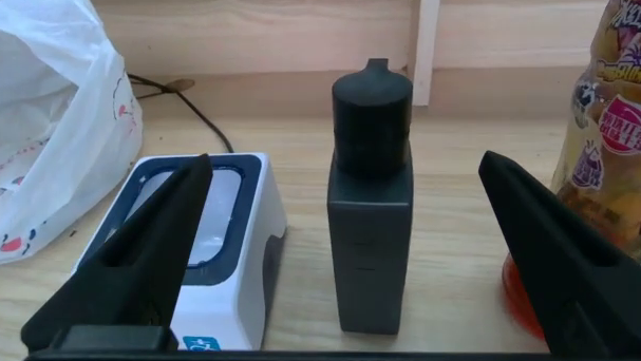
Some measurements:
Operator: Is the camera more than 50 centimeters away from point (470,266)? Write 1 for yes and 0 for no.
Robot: 0
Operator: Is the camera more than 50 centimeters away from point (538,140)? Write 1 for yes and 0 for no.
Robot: 0
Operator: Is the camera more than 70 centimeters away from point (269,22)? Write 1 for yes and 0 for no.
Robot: 0
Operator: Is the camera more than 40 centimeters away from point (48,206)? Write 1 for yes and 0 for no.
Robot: 0
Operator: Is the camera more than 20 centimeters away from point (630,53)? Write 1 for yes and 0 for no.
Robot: 0
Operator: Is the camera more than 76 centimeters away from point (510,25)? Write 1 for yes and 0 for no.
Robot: 0
